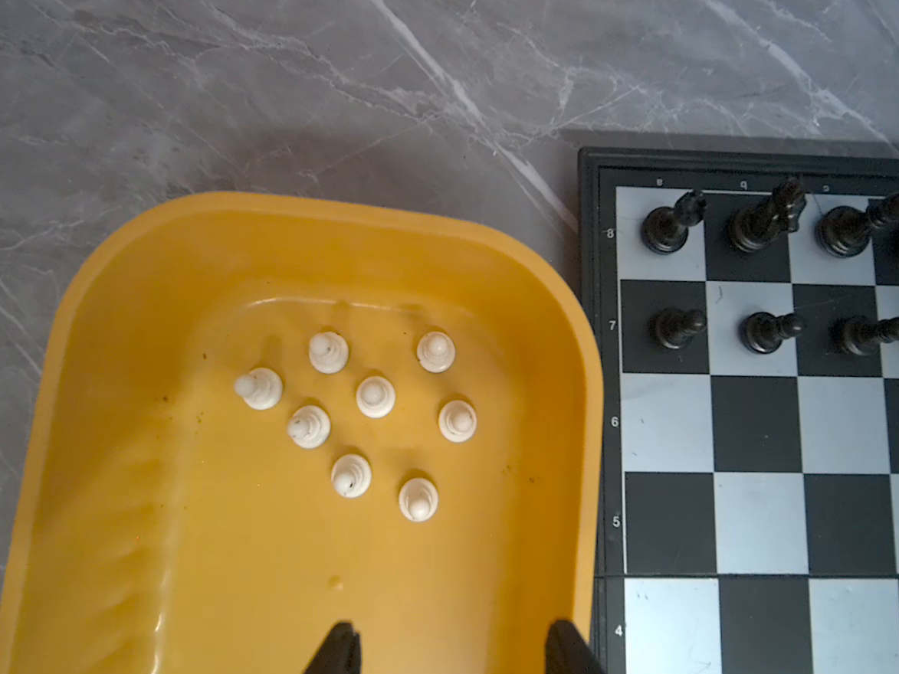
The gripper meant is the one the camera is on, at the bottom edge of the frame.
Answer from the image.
end effector approach distance the yellow tray located at x=118, y=385:
91 mm.
left or right from the gripper to the yellow tray located at x=118, y=385:
Left.
